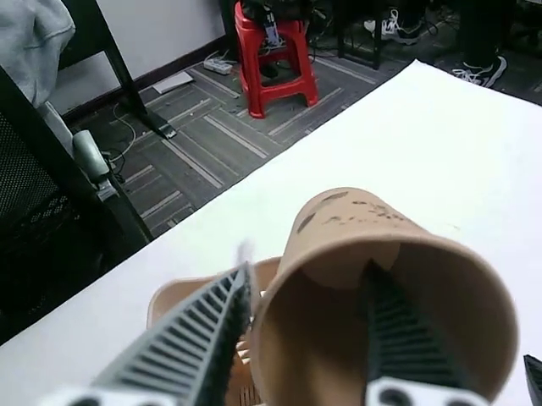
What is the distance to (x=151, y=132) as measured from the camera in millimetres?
1638

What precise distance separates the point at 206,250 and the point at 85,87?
1655mm

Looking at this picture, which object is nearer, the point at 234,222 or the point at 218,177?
the point at 234,222

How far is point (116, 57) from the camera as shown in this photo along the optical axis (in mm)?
1519

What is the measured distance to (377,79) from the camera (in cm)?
169.3

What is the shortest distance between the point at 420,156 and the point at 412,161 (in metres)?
0.011

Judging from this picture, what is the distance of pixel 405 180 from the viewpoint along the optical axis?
405mm

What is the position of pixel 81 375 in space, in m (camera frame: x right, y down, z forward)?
(-0.152, 0.148, 0.323)

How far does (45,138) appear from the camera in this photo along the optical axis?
509mm

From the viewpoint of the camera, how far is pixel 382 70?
1.720m

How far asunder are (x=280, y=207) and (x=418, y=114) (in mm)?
206

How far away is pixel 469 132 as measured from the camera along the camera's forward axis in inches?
17.05

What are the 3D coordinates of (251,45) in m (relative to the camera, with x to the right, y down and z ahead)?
(-0.041, -0.574, 1.439)

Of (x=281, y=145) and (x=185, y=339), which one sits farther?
(x=281, y=145)

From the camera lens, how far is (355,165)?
427 millimetres

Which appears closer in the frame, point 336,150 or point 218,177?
point 336,150

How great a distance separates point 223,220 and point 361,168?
16.1 cm
